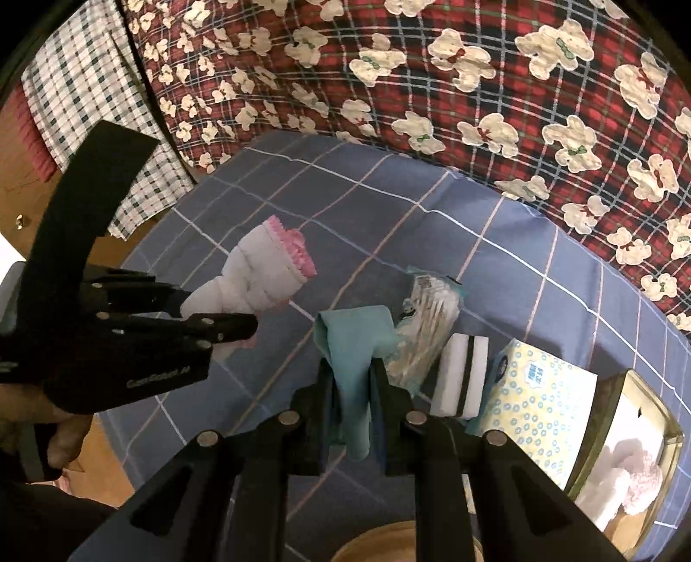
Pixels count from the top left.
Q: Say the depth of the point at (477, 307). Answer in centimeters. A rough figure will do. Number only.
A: 24
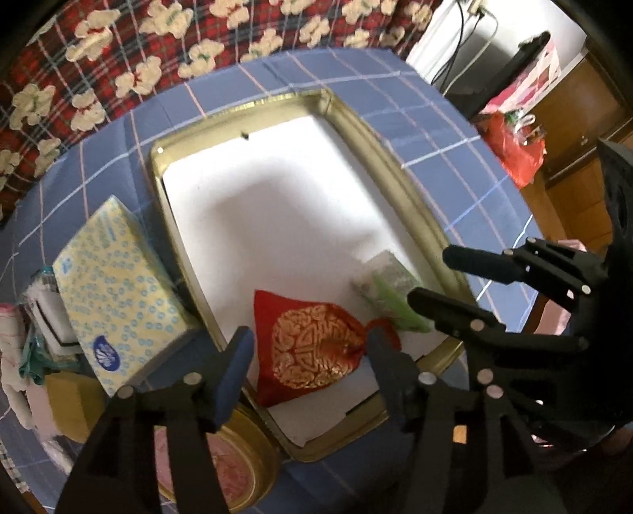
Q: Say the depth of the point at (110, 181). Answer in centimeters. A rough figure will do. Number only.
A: 20
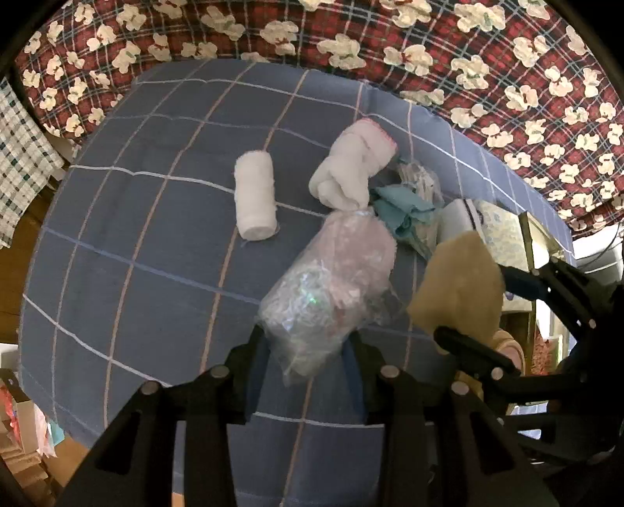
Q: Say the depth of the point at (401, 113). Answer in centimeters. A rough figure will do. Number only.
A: 30
